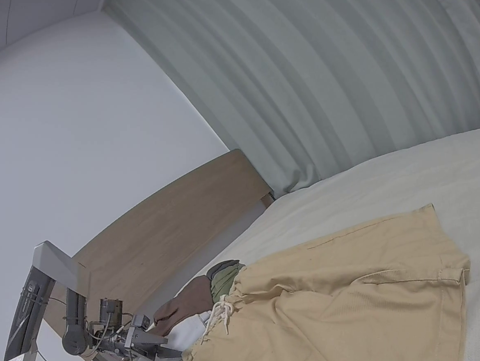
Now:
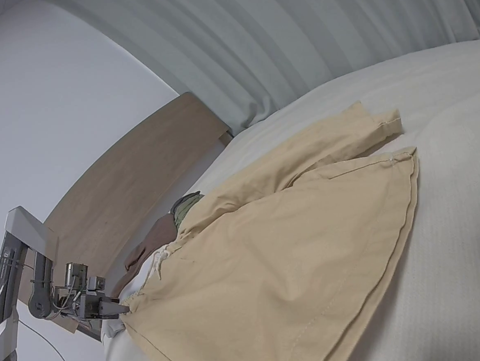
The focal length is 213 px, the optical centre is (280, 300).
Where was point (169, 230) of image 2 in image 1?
[204, 296]
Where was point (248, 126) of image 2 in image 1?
[290, 191]
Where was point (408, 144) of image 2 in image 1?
[471, 298]
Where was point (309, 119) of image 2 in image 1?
[357, 210]
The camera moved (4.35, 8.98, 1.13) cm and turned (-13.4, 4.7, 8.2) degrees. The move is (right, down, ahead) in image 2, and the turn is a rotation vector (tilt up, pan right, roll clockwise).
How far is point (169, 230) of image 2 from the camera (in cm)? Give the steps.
Same point in image 1: (204, 296)
Lens distortion: too large to triangulate
Depth by eye: about 54.1 cm
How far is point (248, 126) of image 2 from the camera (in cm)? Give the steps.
Same point in image 1: (290, 191)
Lens distortion: too large to triangulate
Depth by eye: about 112.1 cm
